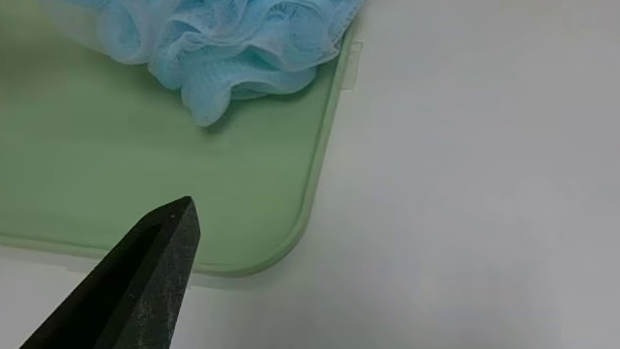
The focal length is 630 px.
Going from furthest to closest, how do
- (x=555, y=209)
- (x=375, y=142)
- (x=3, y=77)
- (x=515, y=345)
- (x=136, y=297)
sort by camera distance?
(x=3, y=77) > (x=375, y=142) > (x=555, y=209) > (x=515, y=345) > (x=136, y=297)

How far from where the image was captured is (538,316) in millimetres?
245

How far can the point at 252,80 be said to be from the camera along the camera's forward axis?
29.1 centimetres

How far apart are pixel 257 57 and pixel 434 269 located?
122 millimetres

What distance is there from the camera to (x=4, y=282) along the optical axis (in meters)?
0.303

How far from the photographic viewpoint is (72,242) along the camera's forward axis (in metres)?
0.305

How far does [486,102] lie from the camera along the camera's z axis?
0.301 m

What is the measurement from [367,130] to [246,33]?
75 millimetres

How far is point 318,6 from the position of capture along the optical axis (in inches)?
10.69

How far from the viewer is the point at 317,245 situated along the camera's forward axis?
0.922 ft

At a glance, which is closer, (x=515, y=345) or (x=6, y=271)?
(x=515, y=345)

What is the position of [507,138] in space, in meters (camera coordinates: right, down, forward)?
(0.093, -0.017, 0.289)

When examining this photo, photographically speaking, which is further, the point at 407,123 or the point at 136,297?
the point at 407,123

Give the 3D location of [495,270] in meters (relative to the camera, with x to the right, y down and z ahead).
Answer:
(0.079, 0.041, 0.259)

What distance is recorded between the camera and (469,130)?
0.296m

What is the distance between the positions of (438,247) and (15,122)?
0.229m

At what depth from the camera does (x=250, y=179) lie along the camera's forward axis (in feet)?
0.994

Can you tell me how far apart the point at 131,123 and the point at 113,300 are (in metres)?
0.251

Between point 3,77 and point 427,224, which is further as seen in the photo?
point 3,77

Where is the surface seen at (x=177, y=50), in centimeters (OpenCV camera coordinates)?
(-5.3, -5.0, 27.4)

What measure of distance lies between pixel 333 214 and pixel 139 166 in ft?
0.329

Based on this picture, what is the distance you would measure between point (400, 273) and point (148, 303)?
18.4cm

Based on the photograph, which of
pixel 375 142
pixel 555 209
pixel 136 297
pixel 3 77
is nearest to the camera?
pixel 136 297
